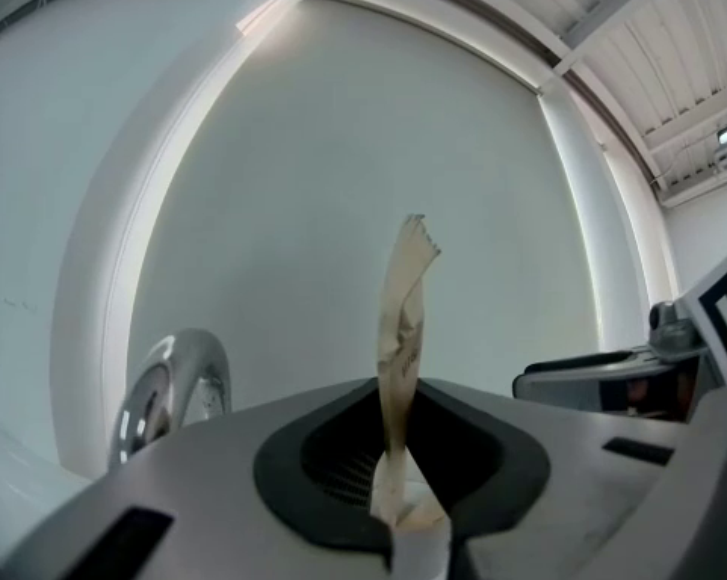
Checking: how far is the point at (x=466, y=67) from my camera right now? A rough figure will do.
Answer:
0.72 m.
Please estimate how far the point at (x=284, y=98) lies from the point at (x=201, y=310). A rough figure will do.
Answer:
0.52 m.
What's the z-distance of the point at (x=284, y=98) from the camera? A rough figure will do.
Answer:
0.45 m.
